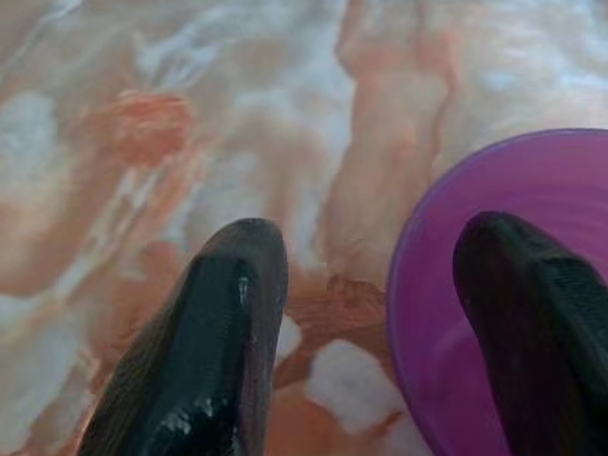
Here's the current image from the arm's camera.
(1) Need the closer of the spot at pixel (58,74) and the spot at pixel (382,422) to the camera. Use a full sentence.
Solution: Comparing the spot at pixel (58,74) and the spot at pixel (382,422), the smaller distance from the camera belongs to the spot at pixel (382,422).
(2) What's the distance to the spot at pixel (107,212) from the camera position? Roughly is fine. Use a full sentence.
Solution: Measured from the camera, the spot at pixel (107,212) is 20 centimeters away.
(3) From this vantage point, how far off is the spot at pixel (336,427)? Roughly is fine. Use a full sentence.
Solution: By my estimate, the spot at pixel (336,427) is 16 centimeters from the camera.
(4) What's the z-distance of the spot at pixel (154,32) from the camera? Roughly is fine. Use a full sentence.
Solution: From the viewpoint of this photo, the spot at pixel (154,32) is 25 centimeters away.
